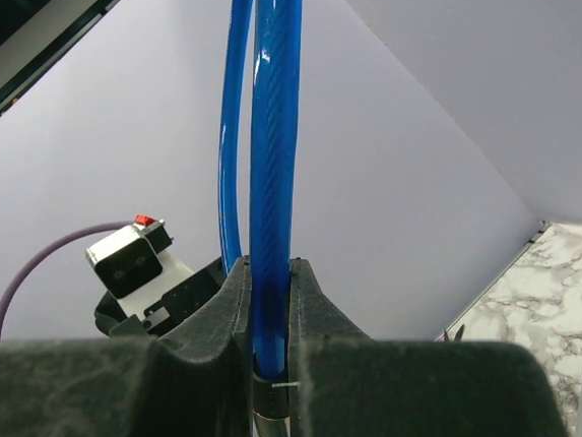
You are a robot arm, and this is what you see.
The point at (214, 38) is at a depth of 766 mm.
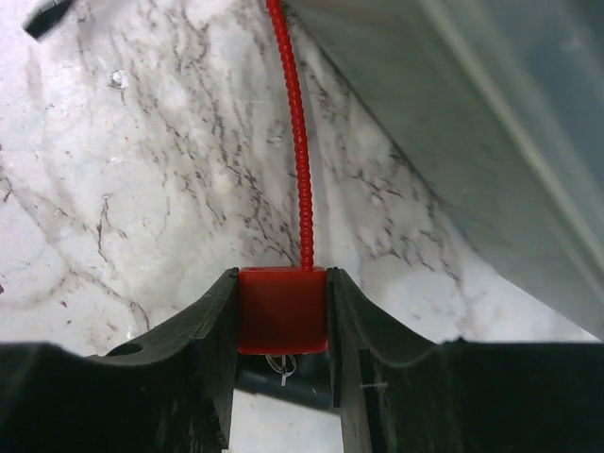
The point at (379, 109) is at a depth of 152 mm.
